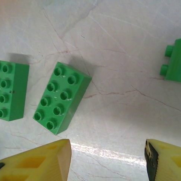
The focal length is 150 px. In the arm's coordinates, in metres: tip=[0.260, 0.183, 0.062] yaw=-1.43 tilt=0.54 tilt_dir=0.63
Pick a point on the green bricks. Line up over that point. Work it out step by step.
Green bricks: pixel (7, 90)
Where the gripper would land: (121, 128)
Offset right in the picture ≈ -0.120 m
Offset up in the picture ≈ 0.037 m
Picture right, in the arm's axes = (cos(yaw), sin(yaw)) = (cos(-1.43), sin(-1.43)) = (0.140, -0.990)
Picture up, in the arm's axes = (-sin(yaw), cos(yaw)) = (0.990, 0.140)
Move = offset right × picture right + offset up × picture up = -0.120 × (0.140, -0.990) + 0.037 × (0.990, 0.140) = (0.020, 0.124) m
Goal = tip + move = (0.260, 0.183) + (0.020, 0.124) = (0.280, 0.307) m
Distance to move = √(0.020² + 0.124²) = 0.126 m
Already lined up (within 0.02 m)? 0.126 ≥ 0.02, so no
